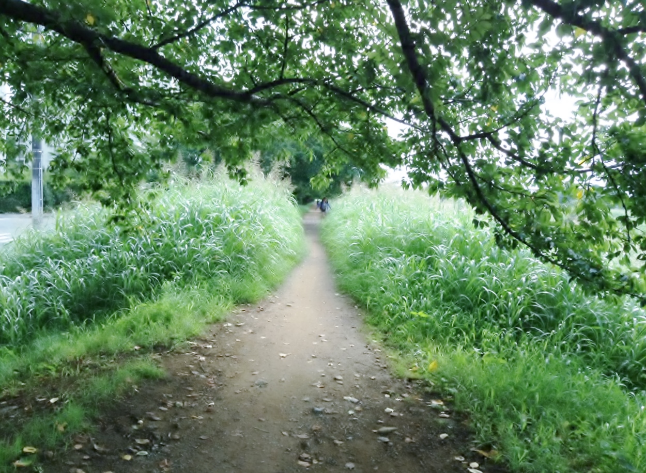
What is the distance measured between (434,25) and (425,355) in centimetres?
353

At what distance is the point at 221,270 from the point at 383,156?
3753mm

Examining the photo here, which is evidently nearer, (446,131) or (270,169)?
(446,131)

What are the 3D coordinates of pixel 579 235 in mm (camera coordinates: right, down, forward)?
(1824, -6, 3889)

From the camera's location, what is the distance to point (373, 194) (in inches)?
672

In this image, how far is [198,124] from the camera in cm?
491

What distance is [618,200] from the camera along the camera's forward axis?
3623 millimetres

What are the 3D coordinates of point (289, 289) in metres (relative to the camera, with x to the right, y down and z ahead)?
(-0.54, 0.85, 8.70)

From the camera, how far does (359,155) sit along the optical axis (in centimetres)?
517

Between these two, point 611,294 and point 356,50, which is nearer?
point 611,294

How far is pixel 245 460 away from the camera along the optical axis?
3705 millimetres

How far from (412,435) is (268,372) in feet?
5.48

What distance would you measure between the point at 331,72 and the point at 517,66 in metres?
1.77

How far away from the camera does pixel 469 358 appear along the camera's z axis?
5.26 metres

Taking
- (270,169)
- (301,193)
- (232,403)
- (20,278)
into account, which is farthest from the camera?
(301,193)

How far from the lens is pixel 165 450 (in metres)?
3.78

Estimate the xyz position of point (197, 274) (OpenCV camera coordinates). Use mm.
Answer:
(-1738, 534, 7570)

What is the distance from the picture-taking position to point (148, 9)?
4930 millimetres

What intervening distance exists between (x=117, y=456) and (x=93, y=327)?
10.6ft

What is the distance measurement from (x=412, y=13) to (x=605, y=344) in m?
4.46

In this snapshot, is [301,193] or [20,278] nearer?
[20,278]

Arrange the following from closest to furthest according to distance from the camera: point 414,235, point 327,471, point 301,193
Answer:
1. point 327,471
2. point 414,235
3. point 301,193

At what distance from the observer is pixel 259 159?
1514 cm
